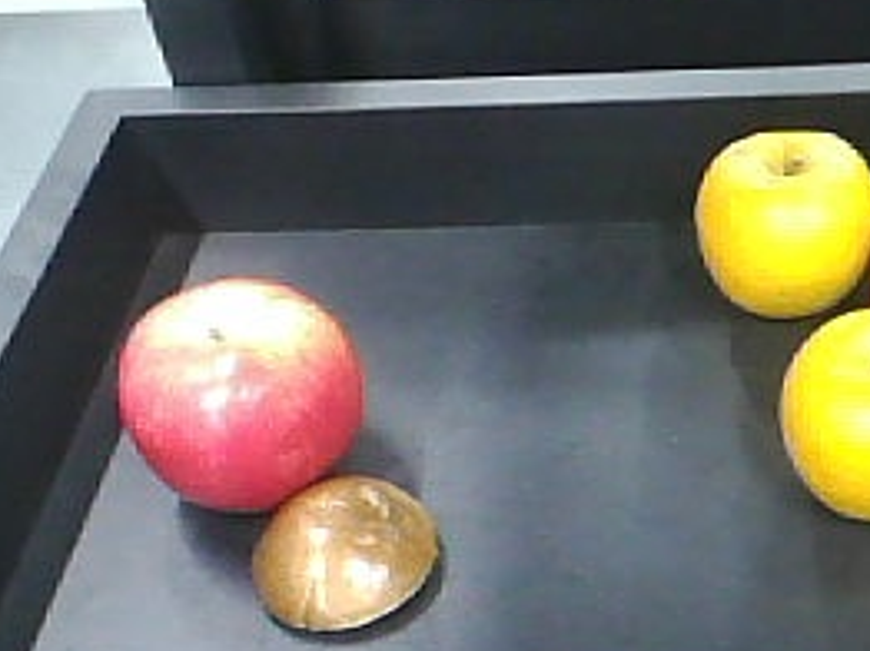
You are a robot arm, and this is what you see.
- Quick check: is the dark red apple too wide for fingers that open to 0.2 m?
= no
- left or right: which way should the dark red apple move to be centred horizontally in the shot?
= right
